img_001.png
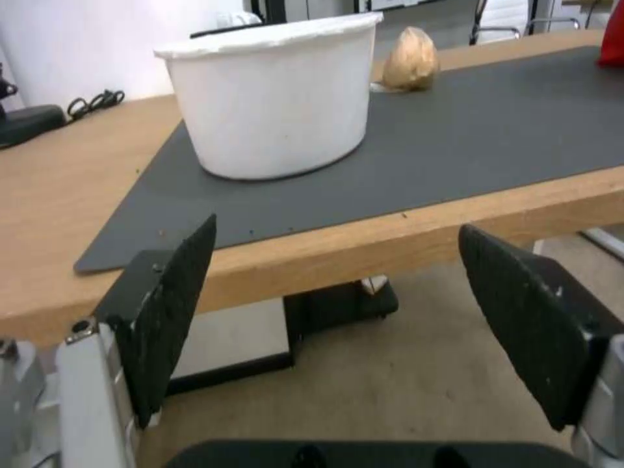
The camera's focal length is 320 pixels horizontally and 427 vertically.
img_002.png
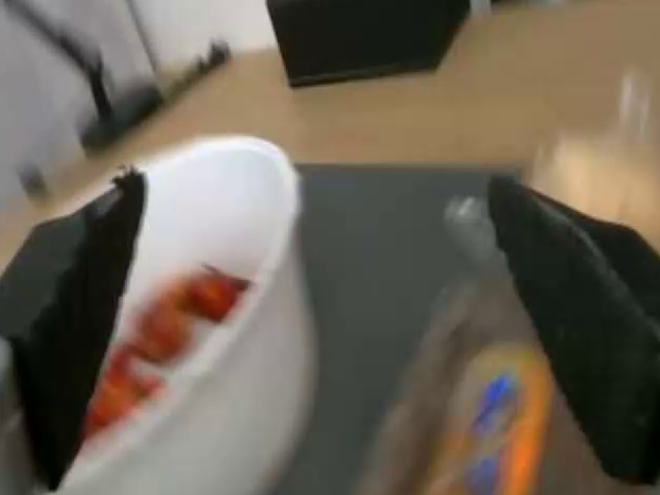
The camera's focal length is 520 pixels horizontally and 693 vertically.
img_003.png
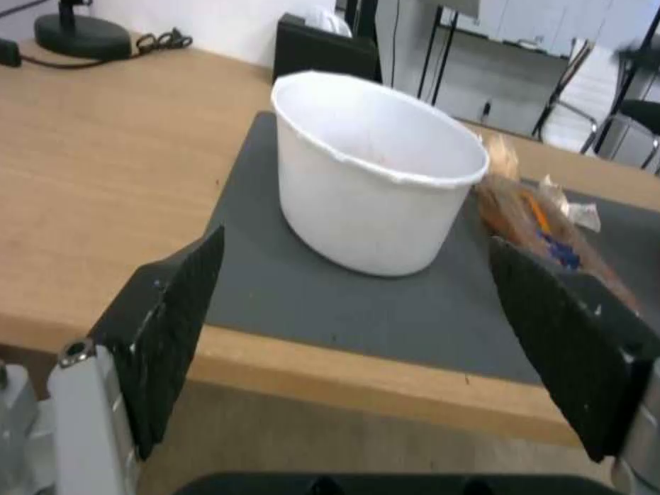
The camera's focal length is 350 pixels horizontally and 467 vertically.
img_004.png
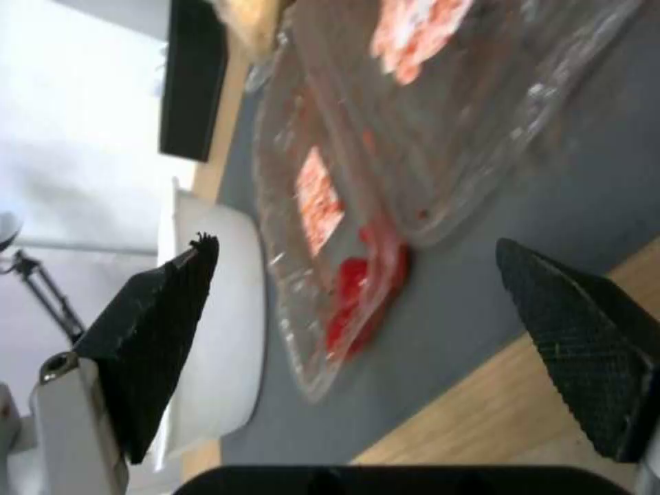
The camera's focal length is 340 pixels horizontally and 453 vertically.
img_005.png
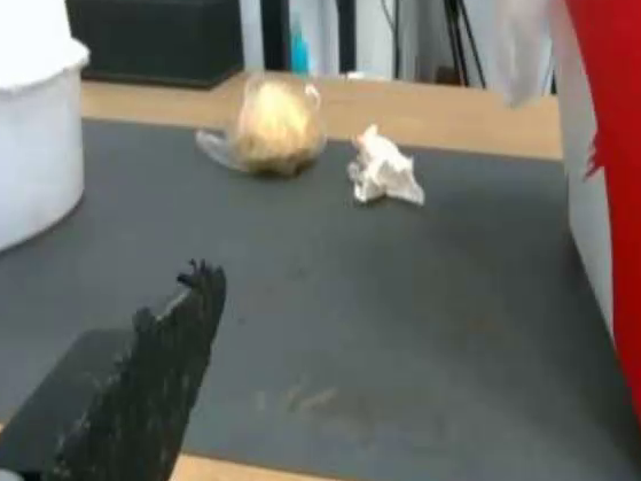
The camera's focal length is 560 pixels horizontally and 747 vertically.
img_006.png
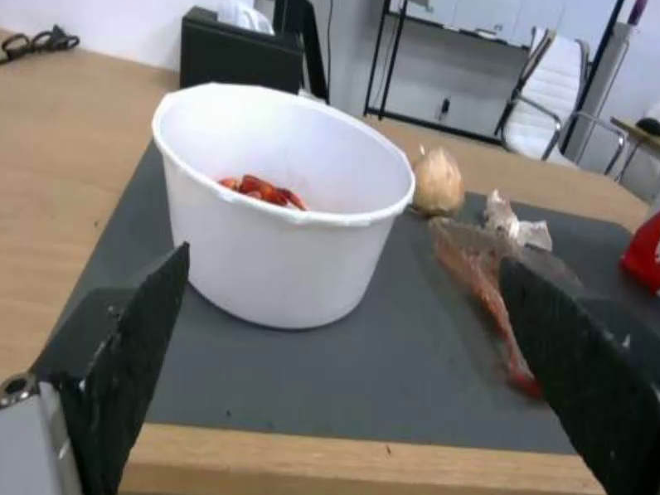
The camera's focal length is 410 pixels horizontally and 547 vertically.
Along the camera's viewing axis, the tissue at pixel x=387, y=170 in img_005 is 50.4 centimeters out.
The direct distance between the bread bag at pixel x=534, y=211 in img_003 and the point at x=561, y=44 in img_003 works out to 303.7 centimeters.
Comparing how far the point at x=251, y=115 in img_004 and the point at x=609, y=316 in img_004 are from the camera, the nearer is the point at x=609, y=316 in img_004.
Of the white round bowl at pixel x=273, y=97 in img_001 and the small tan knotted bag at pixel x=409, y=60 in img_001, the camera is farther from the small tan knotted bag.
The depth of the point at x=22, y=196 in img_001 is 34.6 centimeters.
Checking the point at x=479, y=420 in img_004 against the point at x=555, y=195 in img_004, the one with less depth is the point at x=555, y=195 in img_004.
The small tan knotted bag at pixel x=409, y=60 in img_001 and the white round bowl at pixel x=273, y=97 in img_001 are 29.8 centimeters apart.
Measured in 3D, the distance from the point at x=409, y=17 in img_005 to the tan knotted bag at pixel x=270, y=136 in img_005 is 185.1 centimeters.
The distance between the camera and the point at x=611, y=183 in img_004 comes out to 10.0 centimeters.
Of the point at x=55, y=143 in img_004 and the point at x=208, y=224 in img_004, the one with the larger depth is the point at x=55, y=143 in img_004.
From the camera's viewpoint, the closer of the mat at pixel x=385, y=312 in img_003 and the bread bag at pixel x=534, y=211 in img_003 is the mat.
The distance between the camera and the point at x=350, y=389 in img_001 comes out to 104.7 centimeters.
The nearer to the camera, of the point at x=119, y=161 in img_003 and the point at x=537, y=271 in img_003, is the point at x=537, y=271 in img_003.
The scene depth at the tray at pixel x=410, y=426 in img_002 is 29.2 centimeters.
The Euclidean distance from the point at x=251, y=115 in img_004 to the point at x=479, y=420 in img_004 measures 38.2 centimeters.
